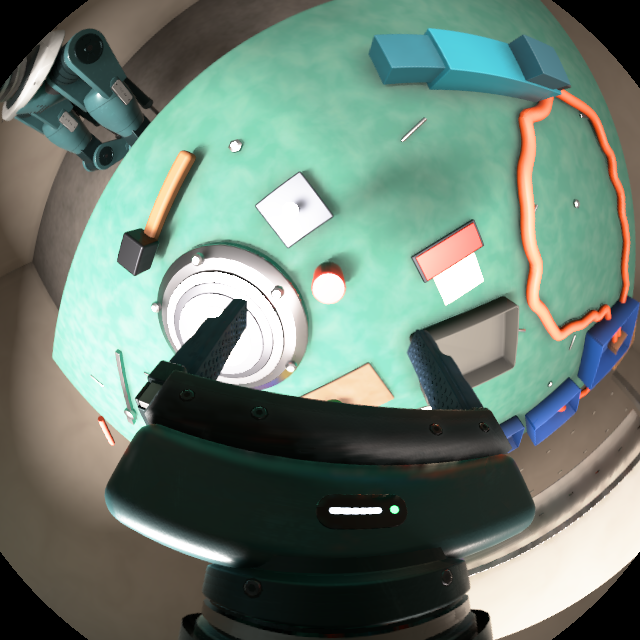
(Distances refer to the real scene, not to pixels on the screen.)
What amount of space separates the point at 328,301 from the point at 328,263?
0.063 metres

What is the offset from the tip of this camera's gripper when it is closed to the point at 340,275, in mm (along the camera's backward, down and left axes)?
(-158, -64, -19)

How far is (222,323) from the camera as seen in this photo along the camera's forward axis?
0.373 feet

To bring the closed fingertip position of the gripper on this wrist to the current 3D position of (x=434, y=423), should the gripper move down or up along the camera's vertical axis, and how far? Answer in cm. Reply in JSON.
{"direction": "down", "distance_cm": 2.6}

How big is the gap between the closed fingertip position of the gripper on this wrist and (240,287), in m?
0.232

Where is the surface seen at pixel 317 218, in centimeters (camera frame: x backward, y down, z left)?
(-30.2, -13.7, 0.3)

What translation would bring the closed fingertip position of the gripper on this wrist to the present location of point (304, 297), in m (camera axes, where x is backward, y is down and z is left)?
(-0.233, -0.042, 0.033)

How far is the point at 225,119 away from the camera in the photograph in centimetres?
25.1

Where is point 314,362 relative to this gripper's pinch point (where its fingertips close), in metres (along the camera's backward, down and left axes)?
(-0.292, 0.075, 0.018)

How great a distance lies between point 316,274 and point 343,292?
44mm

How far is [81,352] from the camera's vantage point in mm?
480

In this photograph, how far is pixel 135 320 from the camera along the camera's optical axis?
41.7 centimetres

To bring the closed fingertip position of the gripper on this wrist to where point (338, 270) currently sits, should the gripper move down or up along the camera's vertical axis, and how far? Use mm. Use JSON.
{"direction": "up", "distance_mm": 74}

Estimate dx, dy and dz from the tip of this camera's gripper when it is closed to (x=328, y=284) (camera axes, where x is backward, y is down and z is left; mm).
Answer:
(-159, -52, -3)

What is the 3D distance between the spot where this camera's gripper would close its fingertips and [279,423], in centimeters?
10.1

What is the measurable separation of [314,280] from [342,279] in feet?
0.121

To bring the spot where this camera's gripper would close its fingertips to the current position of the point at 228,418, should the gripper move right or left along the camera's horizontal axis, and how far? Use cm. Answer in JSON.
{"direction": "left", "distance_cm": 3.1}

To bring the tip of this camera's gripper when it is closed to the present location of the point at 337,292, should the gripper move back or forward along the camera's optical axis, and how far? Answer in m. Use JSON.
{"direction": "forward", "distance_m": 0.164}

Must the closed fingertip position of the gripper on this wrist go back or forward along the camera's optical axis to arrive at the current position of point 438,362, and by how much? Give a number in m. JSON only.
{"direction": "back", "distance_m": 0.035}

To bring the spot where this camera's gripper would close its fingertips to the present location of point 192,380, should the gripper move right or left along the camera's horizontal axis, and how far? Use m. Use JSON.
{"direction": "left", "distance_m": 0.045}
